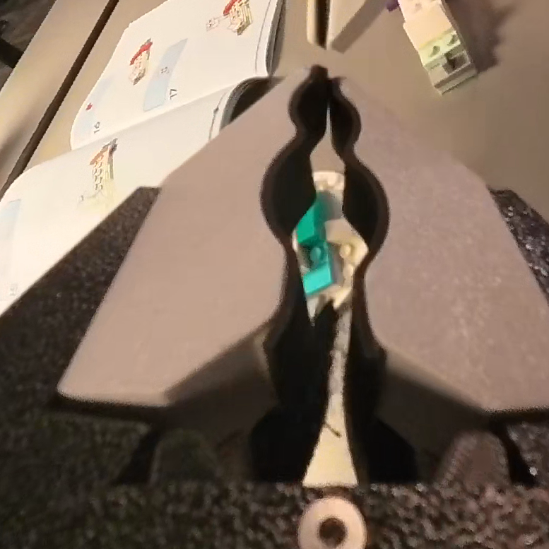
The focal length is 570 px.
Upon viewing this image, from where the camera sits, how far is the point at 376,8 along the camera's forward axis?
13.3 centimetres

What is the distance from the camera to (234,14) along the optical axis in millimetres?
320

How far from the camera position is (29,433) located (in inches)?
2.73

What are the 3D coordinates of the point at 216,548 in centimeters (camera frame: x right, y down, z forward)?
(-0.4, 2.2, 5.6)

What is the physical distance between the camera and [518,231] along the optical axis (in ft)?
0.281

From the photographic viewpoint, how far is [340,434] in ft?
0.614

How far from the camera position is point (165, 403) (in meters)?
0.070

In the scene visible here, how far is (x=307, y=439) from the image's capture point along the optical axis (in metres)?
0.193

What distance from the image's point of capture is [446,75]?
0.630 ft

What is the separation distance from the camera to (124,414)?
7.1cm

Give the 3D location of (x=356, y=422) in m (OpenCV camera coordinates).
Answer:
(0.026, 0.040, 0.183)
